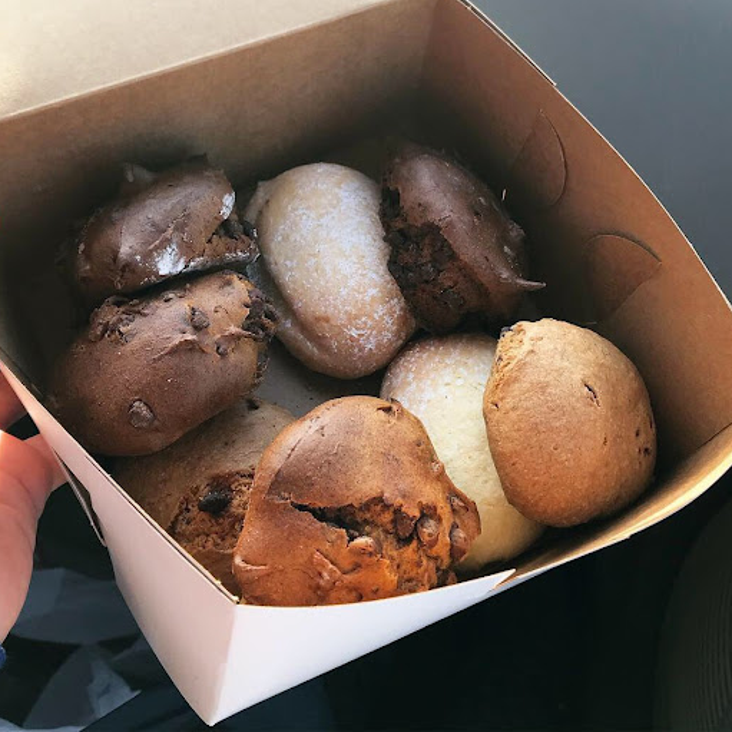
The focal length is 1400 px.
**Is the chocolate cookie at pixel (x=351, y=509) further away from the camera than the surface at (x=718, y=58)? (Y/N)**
N

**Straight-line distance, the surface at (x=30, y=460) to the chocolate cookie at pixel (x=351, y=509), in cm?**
16.0 cm

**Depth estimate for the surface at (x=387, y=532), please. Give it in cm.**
38.9 cm

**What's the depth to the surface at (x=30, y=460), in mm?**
501 mm

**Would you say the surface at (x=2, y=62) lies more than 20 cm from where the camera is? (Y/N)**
Y

